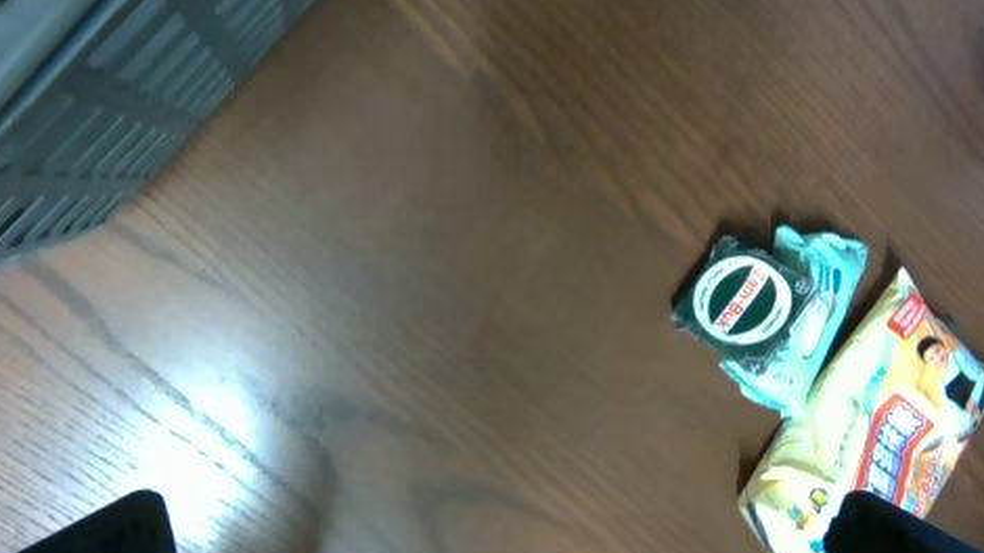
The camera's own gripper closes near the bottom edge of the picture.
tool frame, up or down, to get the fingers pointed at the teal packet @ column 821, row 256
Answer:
down
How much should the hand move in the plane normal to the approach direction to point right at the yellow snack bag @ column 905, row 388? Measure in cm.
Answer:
26.5 right, 17.5 down
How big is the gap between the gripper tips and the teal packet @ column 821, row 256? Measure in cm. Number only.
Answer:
38.8
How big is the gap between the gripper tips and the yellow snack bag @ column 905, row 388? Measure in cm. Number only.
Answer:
43.3
